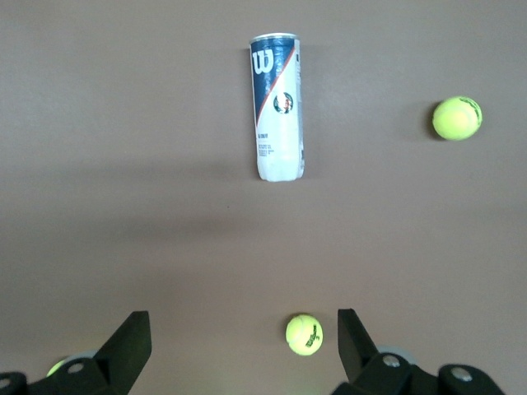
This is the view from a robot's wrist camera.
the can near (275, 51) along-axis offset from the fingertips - 305 mm
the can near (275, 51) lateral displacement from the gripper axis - 28 mm to the right
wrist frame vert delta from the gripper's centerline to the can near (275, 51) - 231 mm up
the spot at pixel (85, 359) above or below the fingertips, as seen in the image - below
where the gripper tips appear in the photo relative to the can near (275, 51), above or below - below
